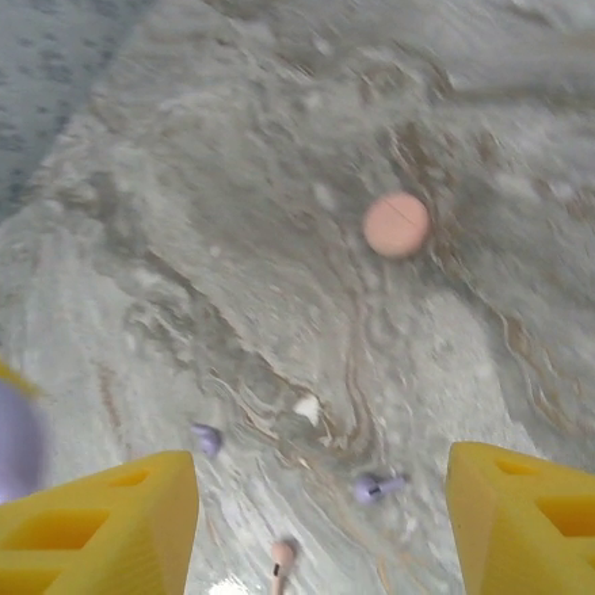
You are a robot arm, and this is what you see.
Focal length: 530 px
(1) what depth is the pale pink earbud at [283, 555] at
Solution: I'd estimate 34.8cm.
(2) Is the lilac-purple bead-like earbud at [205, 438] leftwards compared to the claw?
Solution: Yes.
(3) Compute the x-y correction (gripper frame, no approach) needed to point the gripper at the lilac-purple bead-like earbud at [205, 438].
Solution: It's 8.3cm left and 21.5cm down in the gripper's frame.
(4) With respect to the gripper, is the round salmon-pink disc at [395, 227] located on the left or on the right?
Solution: That's right.
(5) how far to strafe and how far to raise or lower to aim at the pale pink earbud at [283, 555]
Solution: Correction is 2.1cm left and 24.7cm down.
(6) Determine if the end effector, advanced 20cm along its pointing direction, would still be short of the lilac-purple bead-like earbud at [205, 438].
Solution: Yes.
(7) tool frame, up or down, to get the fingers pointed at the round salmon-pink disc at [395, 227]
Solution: In gripper coordinates, pointing straight at the round salmon-pink disc at [395, 227] requires the gripper to move down.
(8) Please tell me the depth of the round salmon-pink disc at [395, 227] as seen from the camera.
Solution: It's roughly 38.8cm from the lens.
